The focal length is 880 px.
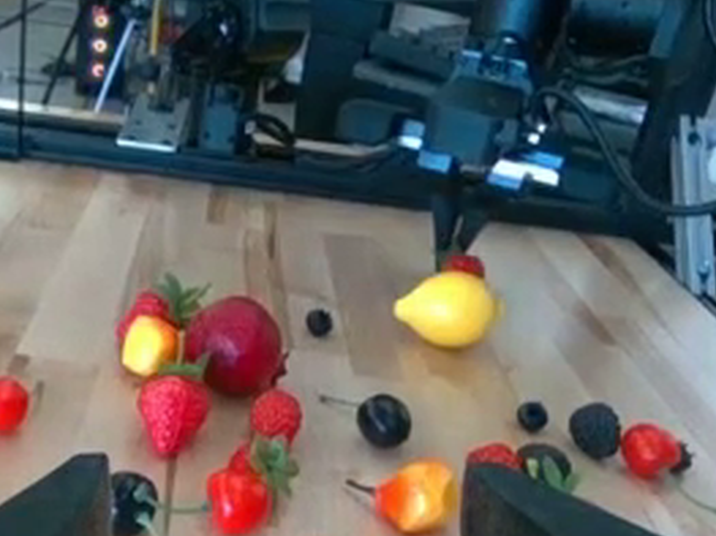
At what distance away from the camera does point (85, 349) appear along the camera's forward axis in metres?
0.452

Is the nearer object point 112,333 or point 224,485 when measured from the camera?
point 224,485

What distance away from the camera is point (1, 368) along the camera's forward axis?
0.417 metres

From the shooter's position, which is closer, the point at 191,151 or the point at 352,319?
the point at 352,319

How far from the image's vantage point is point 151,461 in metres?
0.384

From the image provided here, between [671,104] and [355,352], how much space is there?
40.9cm

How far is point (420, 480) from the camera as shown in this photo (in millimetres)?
375

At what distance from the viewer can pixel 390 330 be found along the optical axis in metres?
0.553

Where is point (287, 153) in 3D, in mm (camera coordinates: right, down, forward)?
(-65, -100, 788)

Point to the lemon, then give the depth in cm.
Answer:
[447,311], 53.4 cm

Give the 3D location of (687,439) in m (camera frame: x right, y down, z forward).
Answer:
(0.175, 0.094, 0.506)

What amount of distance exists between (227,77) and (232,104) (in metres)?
0.028

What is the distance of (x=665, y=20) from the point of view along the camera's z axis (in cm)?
56.1

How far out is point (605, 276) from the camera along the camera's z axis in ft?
2.297

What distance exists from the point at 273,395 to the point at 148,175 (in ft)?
1.182

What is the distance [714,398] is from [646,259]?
22.4 centimetres

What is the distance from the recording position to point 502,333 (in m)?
0.583
